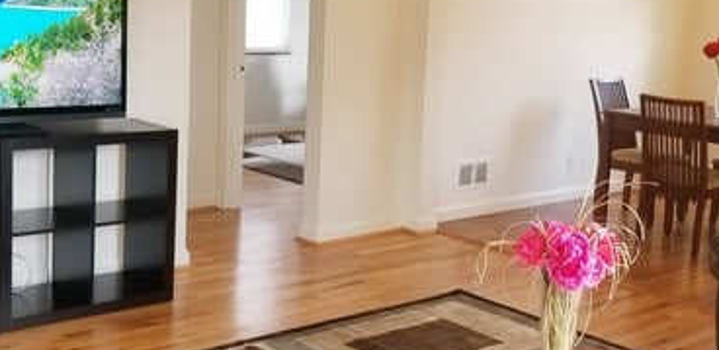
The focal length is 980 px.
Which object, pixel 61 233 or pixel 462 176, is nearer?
pixel 61 233

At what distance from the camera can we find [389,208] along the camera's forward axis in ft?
18.4

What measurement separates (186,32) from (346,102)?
3.65 feet

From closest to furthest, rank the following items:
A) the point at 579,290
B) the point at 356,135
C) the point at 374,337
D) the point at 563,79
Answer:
the point at 579,290 → the point at 374,337 → the point at 356,135 → the point at 563,79

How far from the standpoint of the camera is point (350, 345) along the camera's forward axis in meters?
3.72

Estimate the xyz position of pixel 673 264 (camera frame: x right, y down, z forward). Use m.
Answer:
(1.64, 0.47, 5.10)

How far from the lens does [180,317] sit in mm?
3952

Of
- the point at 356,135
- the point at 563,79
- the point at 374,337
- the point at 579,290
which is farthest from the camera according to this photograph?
the point at 563,79

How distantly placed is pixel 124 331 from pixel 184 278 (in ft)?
2.42

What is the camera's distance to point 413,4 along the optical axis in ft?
17.7

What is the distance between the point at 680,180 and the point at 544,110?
1.39 m

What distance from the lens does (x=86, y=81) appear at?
3898 millimetres

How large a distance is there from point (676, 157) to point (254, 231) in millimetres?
2319

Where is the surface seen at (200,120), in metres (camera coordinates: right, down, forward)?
(-0.95, -0.33, 5.85)

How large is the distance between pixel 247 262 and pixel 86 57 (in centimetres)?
139

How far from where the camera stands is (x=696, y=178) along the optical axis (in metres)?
5.10

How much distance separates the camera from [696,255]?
5.22 meters

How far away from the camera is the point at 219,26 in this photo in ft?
18.9

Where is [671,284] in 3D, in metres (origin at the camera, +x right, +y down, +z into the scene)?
(1.51, 0.53, 4.73)

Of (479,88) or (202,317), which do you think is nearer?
(202,317)

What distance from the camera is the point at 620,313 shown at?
14.0 ft

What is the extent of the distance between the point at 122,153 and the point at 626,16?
3883 millimetres
